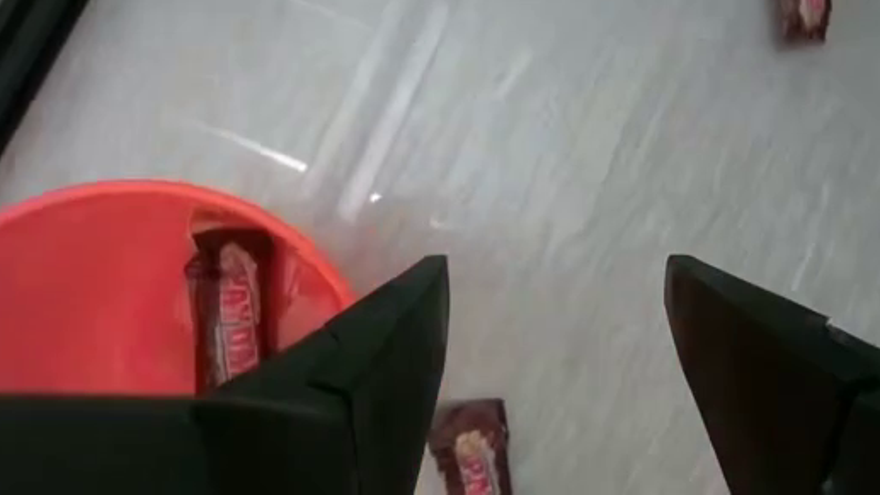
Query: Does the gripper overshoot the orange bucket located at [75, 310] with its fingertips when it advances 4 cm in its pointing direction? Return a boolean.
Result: false
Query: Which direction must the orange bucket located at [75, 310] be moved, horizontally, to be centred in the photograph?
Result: right
